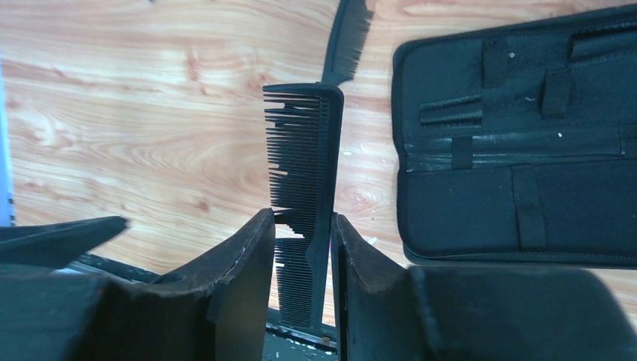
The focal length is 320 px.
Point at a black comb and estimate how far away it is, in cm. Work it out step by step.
Location: (352, 20)
Endpoints: (330, 38), (362, 47)
Size in pixels = sqrt((362 - 330)^2 + (47 - 38)^2) = 33 px
True size: about 3.4 cm
Distance = focal length * true size / size in pixels = 320 * 3.4 / 33 = 33.0 cm
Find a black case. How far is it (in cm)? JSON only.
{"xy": [514, 95], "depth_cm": 28.3}
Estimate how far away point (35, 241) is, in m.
0.181
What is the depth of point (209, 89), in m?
0.377
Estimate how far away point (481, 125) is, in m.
0.296
